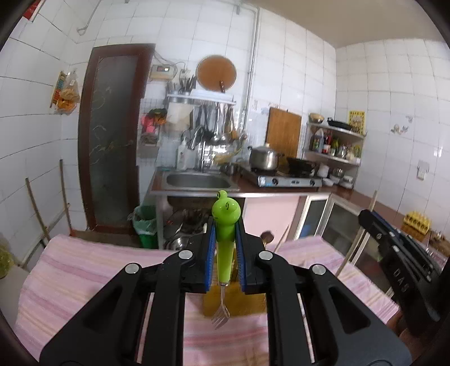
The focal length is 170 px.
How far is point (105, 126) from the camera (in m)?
1.231
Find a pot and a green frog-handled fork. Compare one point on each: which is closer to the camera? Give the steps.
Pot: pixel (264, 158), depth ≈ 131.0 cm
Green frog-handled fork: pixel (225, 209), depth ≈ 10.6 cm
Depths: 10.6 < 131.0
Answer: green frog-handled fork
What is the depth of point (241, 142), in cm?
158.3
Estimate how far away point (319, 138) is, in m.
1.715
